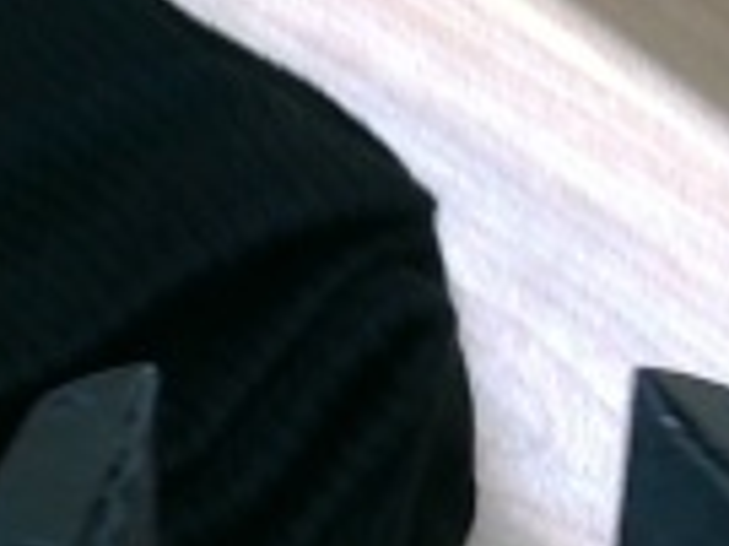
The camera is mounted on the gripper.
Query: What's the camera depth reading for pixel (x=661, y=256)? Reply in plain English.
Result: Measured from the camera, pixel (x=661, y=256) is 0.166 m away.
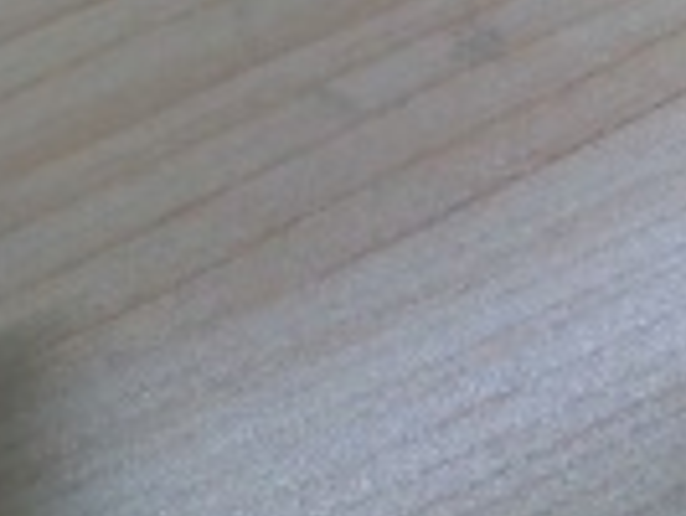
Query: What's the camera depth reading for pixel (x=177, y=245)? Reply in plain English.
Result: Measured from the camera, pixel (x=177, y=245) is 0.108 m away.
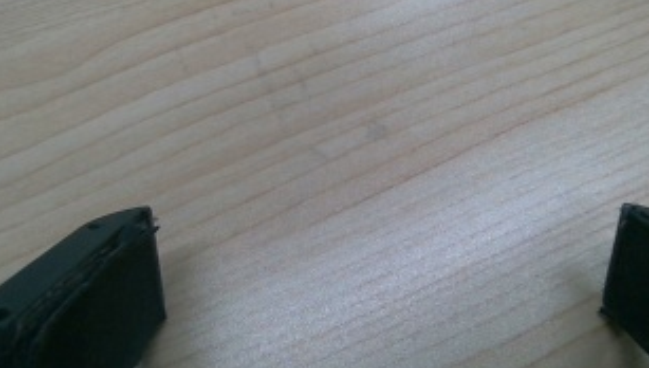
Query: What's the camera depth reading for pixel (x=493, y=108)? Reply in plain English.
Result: Measured from the camera, pixel (x=493, y=108) is 0.119 m away.
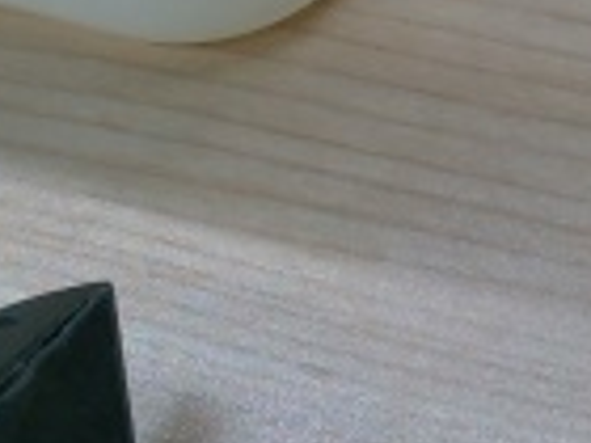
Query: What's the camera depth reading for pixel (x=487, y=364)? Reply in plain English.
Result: Measured from the camera, pixel (x=487, y=364) is 0.098 m away.
